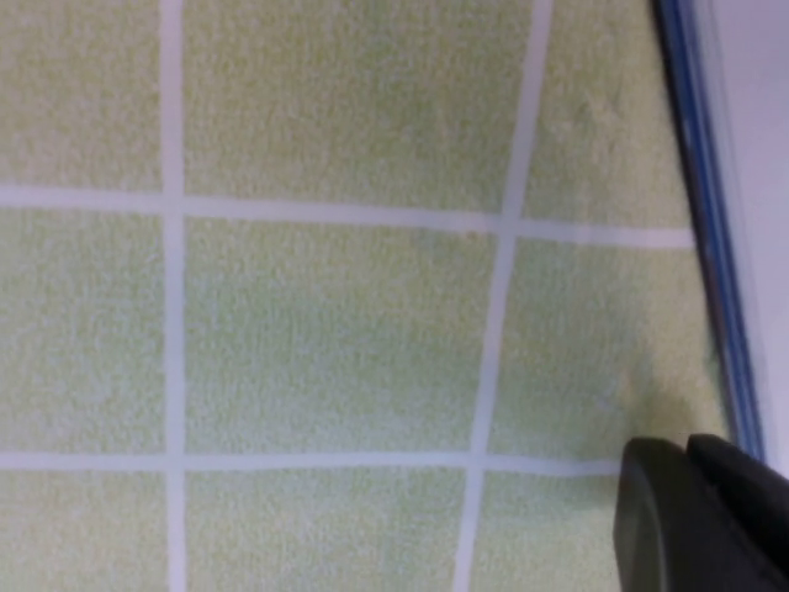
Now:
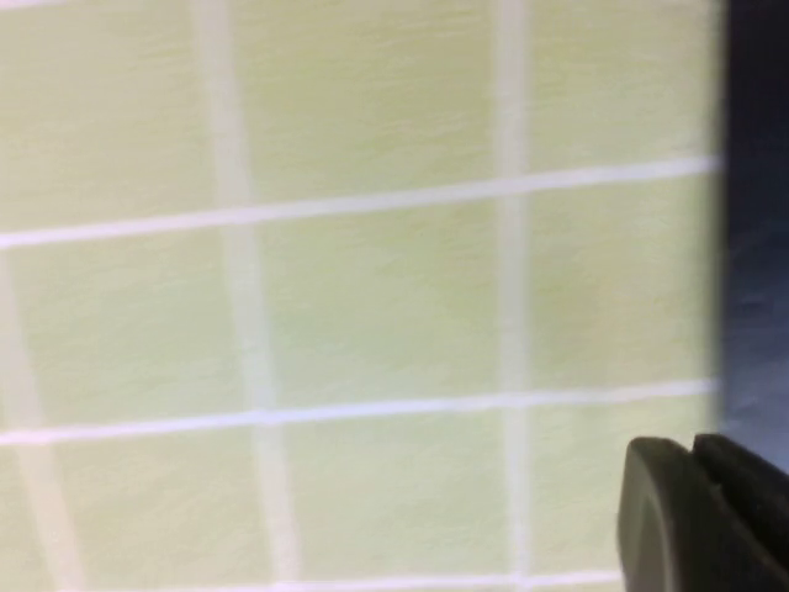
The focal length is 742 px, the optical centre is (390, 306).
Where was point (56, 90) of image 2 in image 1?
out of view
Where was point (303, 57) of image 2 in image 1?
out of view
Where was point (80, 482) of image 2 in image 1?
out of view
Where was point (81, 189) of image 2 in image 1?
out of view
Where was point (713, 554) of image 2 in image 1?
on the gripper
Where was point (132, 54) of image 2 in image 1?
out of view
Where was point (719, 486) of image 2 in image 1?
on the gripper
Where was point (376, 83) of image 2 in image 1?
out of view
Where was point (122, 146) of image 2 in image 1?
out of view
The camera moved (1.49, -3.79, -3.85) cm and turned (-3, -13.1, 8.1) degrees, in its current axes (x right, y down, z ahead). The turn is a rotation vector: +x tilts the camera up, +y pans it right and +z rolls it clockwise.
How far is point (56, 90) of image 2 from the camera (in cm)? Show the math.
Same point in image 1: out of view, so can't triangulate
Estimated depth: about 13.9 cm
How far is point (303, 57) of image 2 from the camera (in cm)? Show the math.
Same point in image 1: out of view, so can't triangulate
Estimated depth: about 13.4 cm
